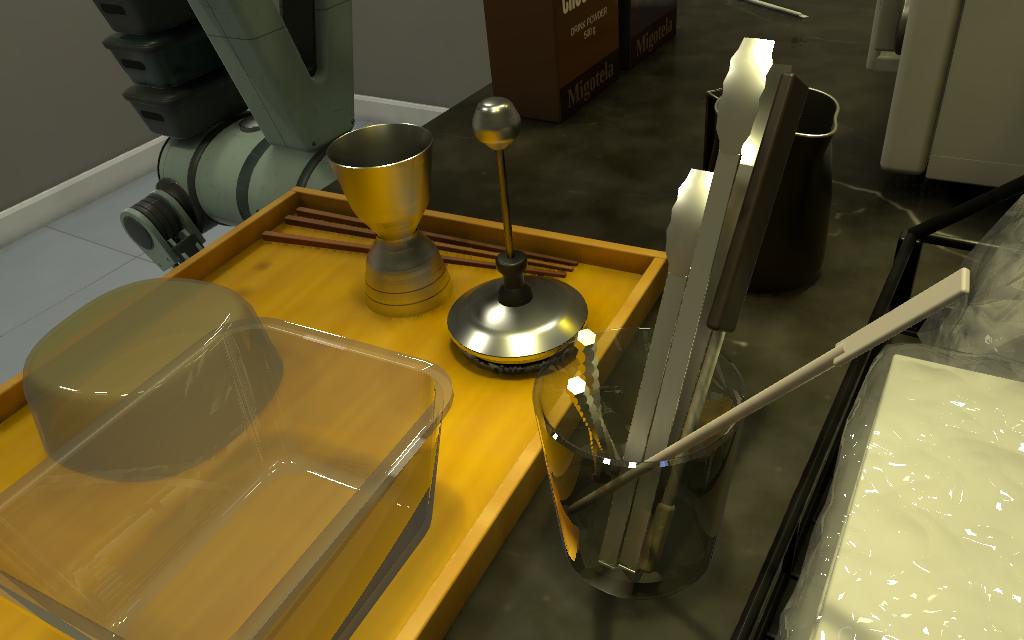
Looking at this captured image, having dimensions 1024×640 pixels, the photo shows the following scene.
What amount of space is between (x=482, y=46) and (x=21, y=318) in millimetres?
1607

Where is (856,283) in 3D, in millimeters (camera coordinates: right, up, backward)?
(216, 23, -506)

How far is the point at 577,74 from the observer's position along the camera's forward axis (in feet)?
2.47

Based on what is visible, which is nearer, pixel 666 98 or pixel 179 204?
pixel 666 98

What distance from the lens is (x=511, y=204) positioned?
634mm

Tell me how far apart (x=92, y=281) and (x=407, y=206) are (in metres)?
2.18

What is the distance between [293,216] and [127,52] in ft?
3.02

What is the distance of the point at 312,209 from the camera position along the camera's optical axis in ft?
2.07

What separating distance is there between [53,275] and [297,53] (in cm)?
155.0

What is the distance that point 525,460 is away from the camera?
37.8 centimetres

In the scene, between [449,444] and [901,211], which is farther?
[901,211]

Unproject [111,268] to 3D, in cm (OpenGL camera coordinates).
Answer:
(-118.1, 15.2, -237.7)

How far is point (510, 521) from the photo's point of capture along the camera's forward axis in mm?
369

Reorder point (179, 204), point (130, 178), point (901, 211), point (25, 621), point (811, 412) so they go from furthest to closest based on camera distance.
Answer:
1. point (130, 178)
2. point (179, 204)
3. point (901, 211)
4. point (811, 412)
5. point (25, 621)

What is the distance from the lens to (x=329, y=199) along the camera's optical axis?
626 mm

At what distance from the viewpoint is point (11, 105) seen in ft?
8.14

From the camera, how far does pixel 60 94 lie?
259.8 cm

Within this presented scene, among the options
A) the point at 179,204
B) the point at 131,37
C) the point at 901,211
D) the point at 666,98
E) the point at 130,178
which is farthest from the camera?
the point at 130,178

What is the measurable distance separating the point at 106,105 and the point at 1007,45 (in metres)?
2.85

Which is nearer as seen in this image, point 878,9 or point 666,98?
point 878,9

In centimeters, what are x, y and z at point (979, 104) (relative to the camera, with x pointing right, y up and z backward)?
(30.5, 14.1, -52.6)

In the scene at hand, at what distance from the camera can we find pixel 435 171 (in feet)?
2.28

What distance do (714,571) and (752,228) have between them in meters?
0.15
